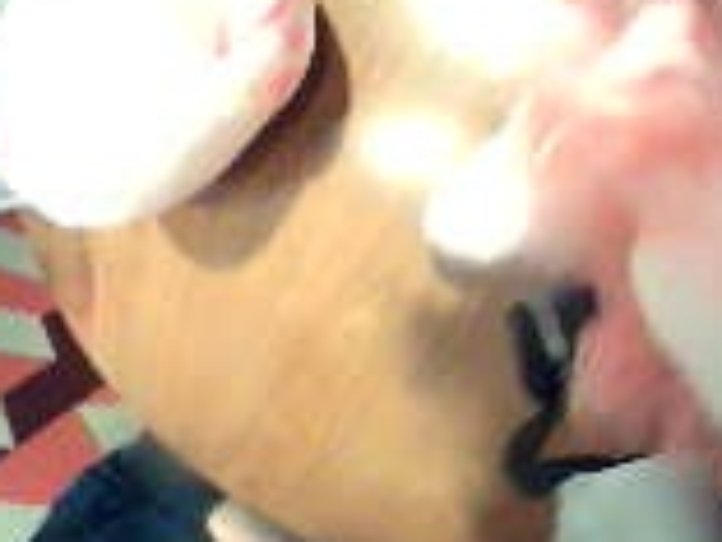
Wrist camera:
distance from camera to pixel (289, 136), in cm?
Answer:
Depth: 15.9 centimeters.
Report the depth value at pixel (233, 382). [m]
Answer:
Roughly 0.222 meters from the viewpoint.
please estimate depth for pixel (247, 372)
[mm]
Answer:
Roughly 214 millimeters from the viewpoint.
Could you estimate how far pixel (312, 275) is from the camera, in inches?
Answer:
I'd estimate 7.0 inches.
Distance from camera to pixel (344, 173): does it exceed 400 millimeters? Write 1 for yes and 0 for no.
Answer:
0
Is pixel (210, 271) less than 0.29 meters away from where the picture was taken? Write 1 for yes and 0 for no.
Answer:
1
